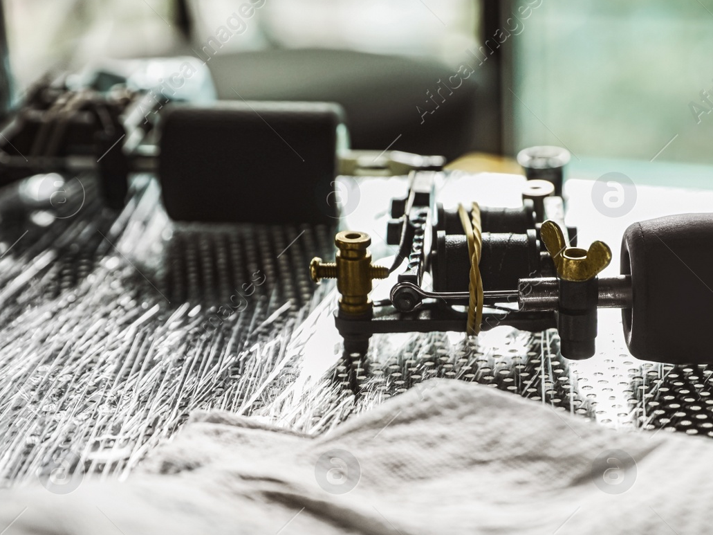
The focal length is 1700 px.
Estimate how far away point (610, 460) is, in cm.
33.5
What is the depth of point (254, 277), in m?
0.451
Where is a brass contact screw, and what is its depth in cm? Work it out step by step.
Location: (350, 273)
Endpoints: (345, 232), (358, 315)
Span in the image = √((358 − 345)² + (315 − 232)²) = 84 px
Actual span ≈ 2.0 cm
Depth = focal length × actual span / span in the image = 1700 × 2.0 / 84 = 40.5 cm
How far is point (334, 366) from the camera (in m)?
0.395
